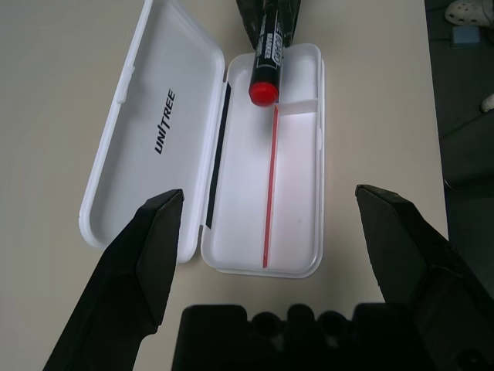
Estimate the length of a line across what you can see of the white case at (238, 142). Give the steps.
True size ≈ 15.0 cm
Edges: (107, 118), (323, 159)
Apparent size = √((323 - 107)² + (159 - 118)²) = 220 px
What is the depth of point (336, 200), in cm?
21.7
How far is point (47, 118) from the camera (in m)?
0.345
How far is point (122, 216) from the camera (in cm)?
18.4
